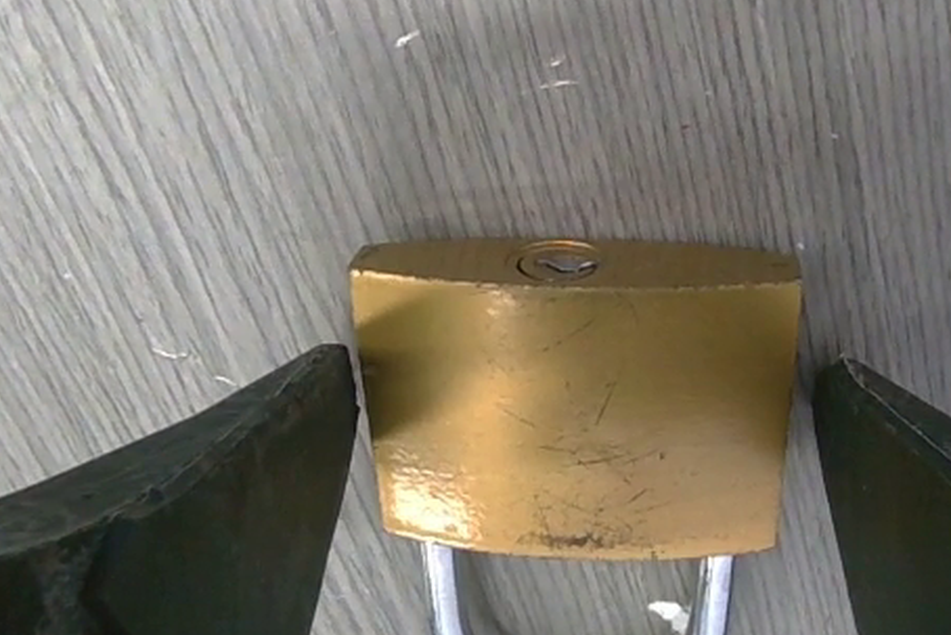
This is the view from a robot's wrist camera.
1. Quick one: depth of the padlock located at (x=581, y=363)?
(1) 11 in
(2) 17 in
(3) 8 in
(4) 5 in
4
